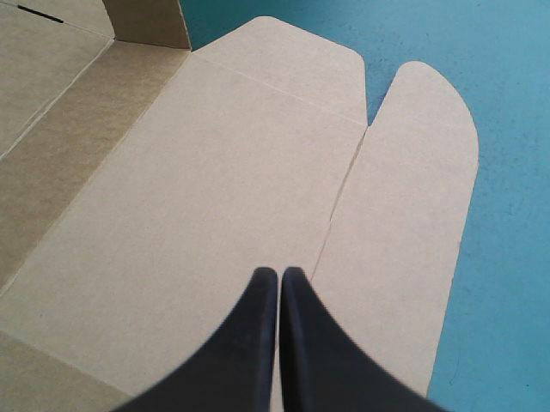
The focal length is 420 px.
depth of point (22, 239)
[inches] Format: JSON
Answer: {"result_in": 12.7}
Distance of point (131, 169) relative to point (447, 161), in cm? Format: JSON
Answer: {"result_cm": 27.5}
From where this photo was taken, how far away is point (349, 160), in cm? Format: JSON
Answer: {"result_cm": 37.6}
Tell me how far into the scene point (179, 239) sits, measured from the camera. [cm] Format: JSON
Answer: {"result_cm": 32.8}
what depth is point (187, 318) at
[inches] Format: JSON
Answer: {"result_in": 11.7}
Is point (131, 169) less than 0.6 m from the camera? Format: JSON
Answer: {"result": true}
